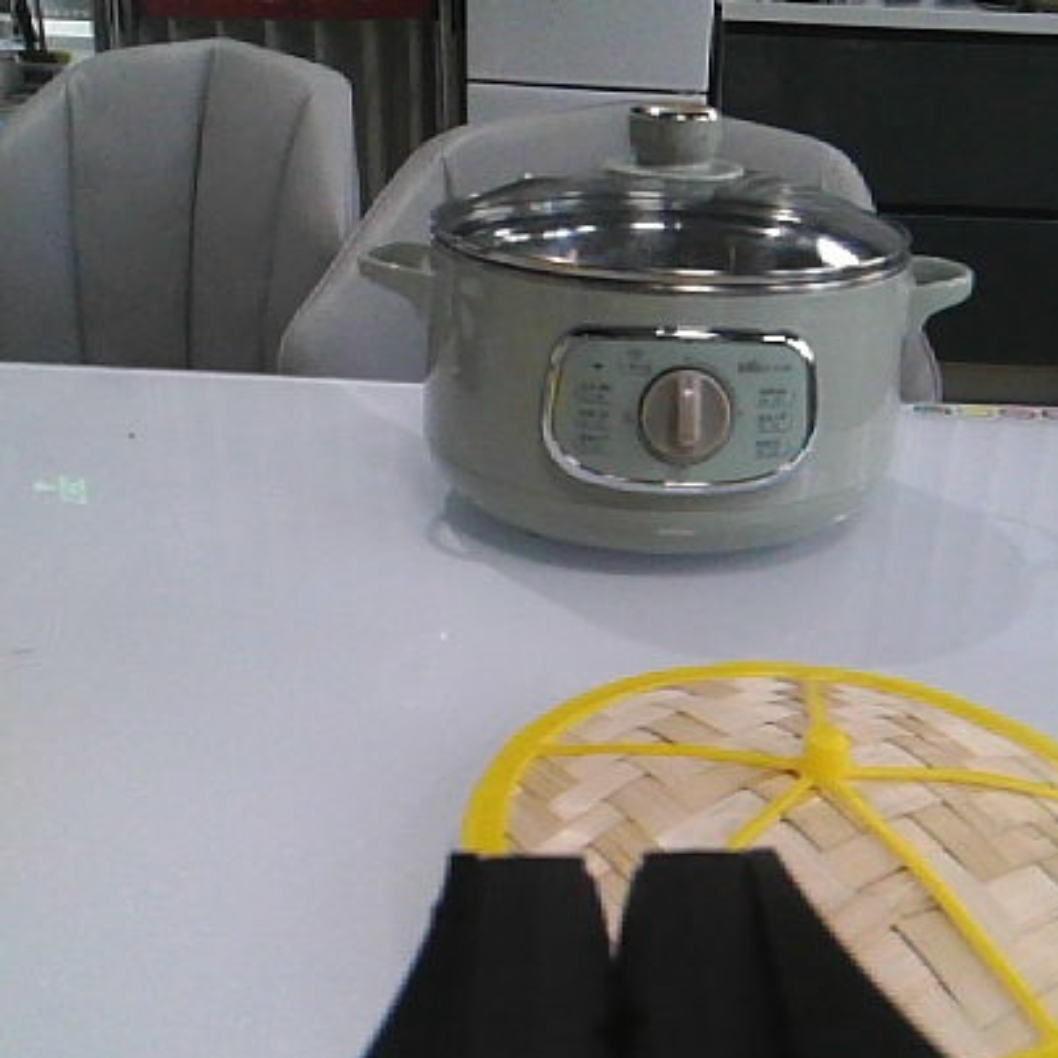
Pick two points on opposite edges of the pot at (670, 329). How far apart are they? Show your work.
Real span ≈ 25.2 cm
Edge pixels: (436, 211), (874, 480)
Apparent span = √((874 − 436)² + (480 − 211)²) = 514 px
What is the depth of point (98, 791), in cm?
43.7
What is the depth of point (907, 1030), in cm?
8.7
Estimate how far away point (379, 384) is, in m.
0.871
